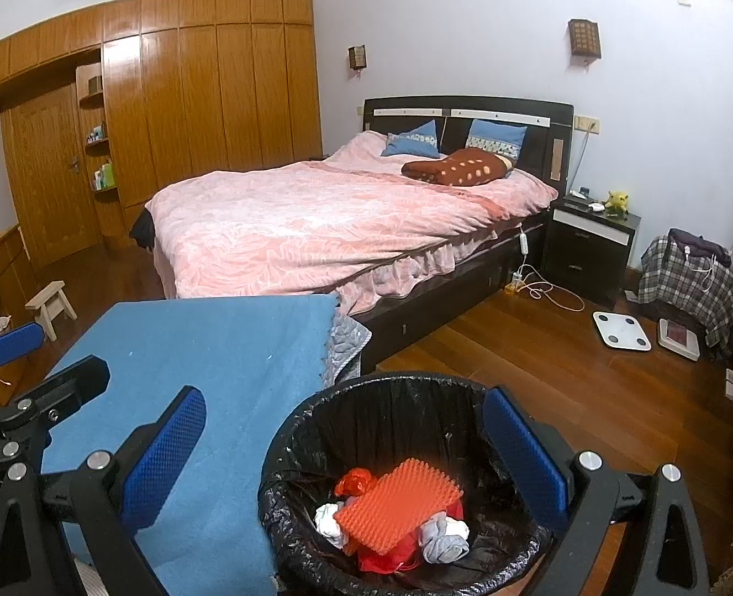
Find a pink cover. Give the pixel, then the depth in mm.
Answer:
(344, 216), 1141 mm

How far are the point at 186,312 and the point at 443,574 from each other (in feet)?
2.264

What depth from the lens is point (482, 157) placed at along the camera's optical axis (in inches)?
68.49

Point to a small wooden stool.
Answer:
(52, 306)

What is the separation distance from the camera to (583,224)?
57.98 inches

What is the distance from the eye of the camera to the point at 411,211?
122.3 cm

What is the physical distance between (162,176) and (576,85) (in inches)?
135.68

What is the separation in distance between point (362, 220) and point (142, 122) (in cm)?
272.3

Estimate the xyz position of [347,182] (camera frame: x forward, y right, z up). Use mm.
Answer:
(1675, -95, 592)

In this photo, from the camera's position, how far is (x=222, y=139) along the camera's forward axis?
2.900 m

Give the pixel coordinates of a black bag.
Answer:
(399,592)

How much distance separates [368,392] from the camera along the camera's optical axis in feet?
1.530

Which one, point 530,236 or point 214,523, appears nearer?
point 214,523

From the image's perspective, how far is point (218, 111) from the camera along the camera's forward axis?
2.747 metres

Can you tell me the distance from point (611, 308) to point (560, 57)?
59.87 inches

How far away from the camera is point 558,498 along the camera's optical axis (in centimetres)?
6.9

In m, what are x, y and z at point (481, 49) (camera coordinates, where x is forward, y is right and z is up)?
(1.806, 0.838, 1.729)

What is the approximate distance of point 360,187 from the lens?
1.572m

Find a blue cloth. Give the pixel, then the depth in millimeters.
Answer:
(228, 393), 475 millimeters

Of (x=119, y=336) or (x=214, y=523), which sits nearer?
(x=214, y=523)

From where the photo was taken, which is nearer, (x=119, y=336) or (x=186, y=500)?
(x=186, y=500)
